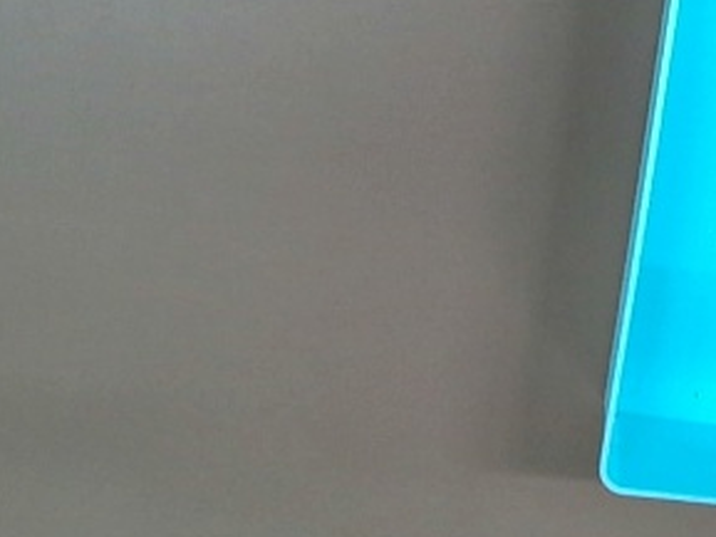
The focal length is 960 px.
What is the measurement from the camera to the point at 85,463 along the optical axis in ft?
2.26

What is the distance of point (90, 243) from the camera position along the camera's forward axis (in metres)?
0.66

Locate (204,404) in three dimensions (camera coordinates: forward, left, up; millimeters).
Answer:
(665, 98, -89)

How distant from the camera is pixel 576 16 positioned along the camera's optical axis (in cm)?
57.0

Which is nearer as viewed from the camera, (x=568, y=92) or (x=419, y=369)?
(x=568, y=92)

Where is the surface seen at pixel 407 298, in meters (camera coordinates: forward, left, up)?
(0.626, -0.033, -0.019)

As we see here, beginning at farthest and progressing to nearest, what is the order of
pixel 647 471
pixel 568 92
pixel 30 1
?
pixel 30 1 → pixel 568 92 → pixel 647 471

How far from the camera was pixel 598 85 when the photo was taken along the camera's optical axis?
1.891 feet

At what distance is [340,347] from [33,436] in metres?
0.22

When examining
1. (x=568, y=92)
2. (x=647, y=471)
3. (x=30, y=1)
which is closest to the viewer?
(x=647, y=471)

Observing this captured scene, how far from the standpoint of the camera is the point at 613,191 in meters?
0.59

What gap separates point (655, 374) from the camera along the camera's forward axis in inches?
24.05

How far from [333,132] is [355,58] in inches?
1.91

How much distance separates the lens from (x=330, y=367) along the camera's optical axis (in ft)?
2.12

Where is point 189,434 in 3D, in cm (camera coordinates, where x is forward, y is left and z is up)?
(67.1, 10.8, -11.0)

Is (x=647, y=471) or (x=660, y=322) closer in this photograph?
(x=647, y=471)

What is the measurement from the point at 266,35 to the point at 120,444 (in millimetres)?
289

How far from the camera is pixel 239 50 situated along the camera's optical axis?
0.61 metres

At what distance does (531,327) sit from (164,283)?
0.24 meters

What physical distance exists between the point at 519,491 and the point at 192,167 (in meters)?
0.30

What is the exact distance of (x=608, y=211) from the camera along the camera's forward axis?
1.940ft

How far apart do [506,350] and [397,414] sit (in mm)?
85

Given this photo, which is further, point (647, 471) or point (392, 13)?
point (392, 13)
